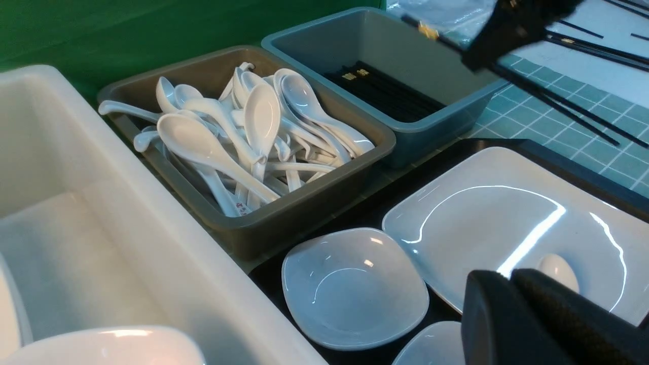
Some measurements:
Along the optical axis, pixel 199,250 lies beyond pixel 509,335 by 8.3in.
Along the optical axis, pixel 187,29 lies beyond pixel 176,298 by 8.6in.
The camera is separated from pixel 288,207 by 16.1in.
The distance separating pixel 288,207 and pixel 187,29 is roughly 12.5in.
